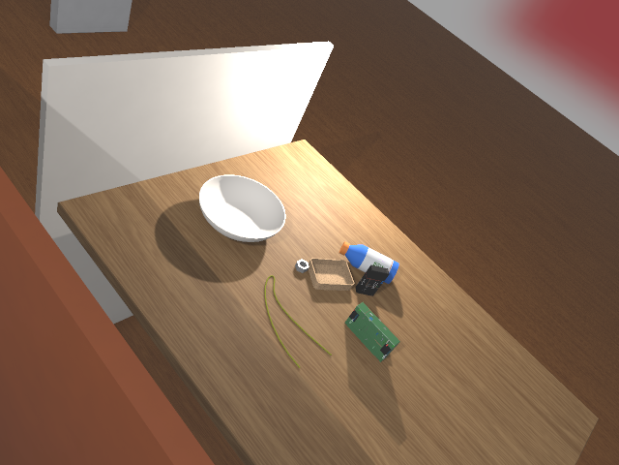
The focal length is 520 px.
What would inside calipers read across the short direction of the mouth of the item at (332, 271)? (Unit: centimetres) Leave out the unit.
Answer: 6.8
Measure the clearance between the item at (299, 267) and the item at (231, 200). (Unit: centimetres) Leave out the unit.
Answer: 7.6
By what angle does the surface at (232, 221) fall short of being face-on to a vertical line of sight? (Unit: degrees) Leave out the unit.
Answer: 0
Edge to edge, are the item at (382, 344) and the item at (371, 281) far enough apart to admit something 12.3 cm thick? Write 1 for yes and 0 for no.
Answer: 0
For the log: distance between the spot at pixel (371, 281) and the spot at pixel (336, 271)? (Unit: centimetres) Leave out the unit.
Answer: 9.0
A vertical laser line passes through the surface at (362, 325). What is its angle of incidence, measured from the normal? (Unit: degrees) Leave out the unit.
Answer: 90
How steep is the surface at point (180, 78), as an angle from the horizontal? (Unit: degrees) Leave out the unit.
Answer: 90
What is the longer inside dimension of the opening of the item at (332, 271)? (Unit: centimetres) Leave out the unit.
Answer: 8.8
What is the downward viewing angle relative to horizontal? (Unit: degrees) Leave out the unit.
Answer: 40
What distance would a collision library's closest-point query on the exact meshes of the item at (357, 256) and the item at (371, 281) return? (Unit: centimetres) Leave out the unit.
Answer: 2.9
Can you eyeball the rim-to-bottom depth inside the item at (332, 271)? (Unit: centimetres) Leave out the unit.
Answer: 1.9
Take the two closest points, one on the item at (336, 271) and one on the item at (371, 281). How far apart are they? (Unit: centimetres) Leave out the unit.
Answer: 1.3
